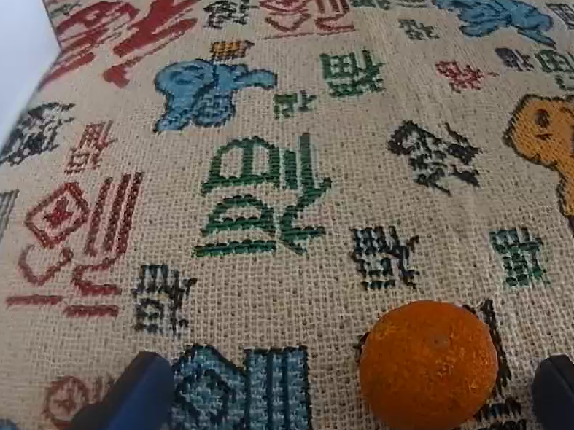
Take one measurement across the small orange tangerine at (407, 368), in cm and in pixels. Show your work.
True size ≈ 3.1 cm
Endpoints: (359, 368), (497, 368)
Size in the image = 497 − 359 = 138 px
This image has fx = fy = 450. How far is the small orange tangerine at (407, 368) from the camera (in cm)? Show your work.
Distance from the camera = focal length × true size ÷ size in the image = 450 × 3.1 ÷ 138 = 10.1 cm
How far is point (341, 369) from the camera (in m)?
0.115
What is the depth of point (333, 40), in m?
0.213
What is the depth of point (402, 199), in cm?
14.9
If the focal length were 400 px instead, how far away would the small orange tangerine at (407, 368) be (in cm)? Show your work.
Distance from the camera = focal length × true size ÷ size in the image = 400 × 3.1 ÷ 138 = 9.0 cm
